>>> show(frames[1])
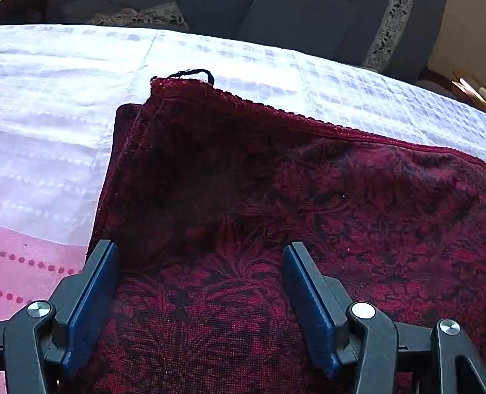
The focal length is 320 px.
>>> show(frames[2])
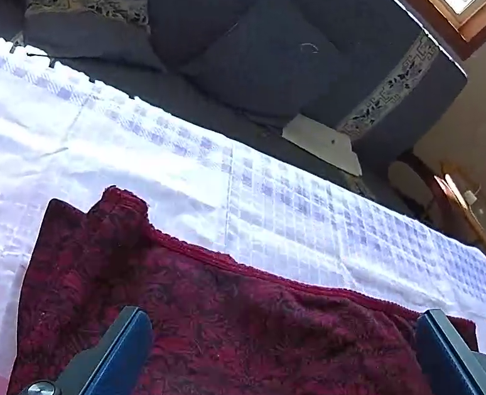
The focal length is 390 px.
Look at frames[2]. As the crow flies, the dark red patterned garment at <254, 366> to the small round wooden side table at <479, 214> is 1.38 metres.
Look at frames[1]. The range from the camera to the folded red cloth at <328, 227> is 0.14 metres.
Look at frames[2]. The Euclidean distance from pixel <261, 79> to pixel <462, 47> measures 0.92 metres.
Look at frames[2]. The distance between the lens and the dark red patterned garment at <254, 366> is 0.22 metres.
